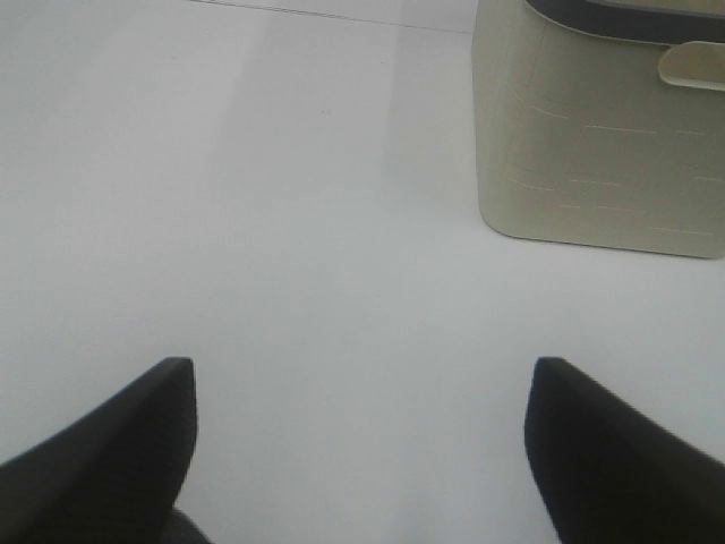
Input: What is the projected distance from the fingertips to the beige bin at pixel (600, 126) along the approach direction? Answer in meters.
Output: Around 0.273m.
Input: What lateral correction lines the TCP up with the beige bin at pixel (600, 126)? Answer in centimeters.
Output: 16.1cm to the right.
